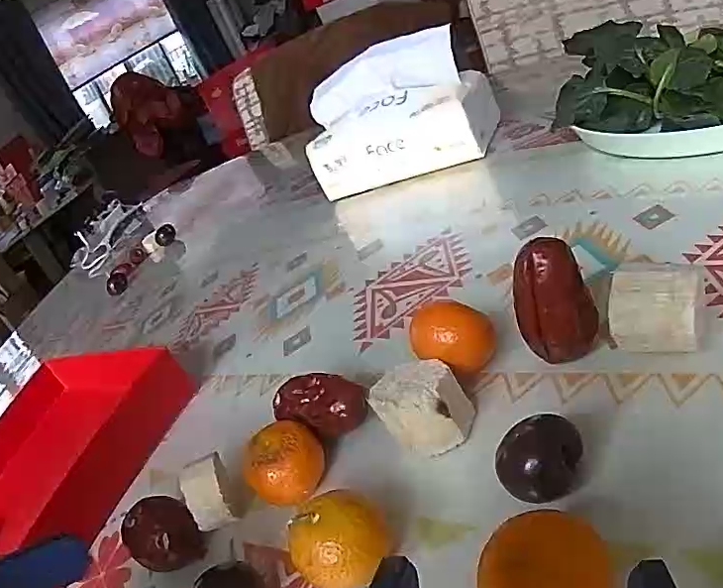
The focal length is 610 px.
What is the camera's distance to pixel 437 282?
0.326 metres

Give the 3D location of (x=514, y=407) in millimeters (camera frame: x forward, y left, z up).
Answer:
(220, -57, -42)

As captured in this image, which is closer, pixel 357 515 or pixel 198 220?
pixel 357 515

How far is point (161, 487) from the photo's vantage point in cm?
30.0

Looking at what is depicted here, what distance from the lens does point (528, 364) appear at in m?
0.236

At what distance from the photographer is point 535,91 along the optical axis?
55.7cm

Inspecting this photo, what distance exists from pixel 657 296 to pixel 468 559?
10.6cm

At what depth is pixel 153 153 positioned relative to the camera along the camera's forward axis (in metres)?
3.710

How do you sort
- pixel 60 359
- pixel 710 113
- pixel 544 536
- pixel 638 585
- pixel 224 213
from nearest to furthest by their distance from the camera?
pixel 638 585
pixel 544 536
pixel 710 113
pixel 60 359
pixel 224 213

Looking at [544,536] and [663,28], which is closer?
[544,536]

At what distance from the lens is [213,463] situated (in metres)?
0.238

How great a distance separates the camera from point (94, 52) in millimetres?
5636

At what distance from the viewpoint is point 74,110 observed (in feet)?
17.880

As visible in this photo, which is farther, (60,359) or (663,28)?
(60,359)

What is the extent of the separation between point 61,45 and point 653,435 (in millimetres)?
6682

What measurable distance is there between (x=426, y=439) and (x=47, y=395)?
422mm

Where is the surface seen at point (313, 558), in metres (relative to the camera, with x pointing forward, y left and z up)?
(0.175, 0.018, -0.080)

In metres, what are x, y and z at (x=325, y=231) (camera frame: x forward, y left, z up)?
(0.477, 0.029, 0.049)

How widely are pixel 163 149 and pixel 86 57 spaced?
9.488 feet

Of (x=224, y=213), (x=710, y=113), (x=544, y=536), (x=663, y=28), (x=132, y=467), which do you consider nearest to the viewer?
(x=544, y=536)

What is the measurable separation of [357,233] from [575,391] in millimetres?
256

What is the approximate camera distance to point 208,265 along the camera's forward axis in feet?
1.850

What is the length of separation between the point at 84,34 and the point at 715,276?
679.8cm
